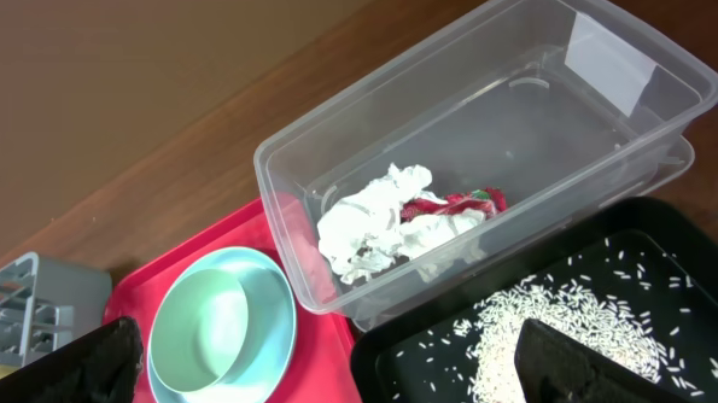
* **sideways move to the black tray at (647,229):** right: 0.250 meters
* **estimated depth of the black tray at (647,229):** 0.305 meters
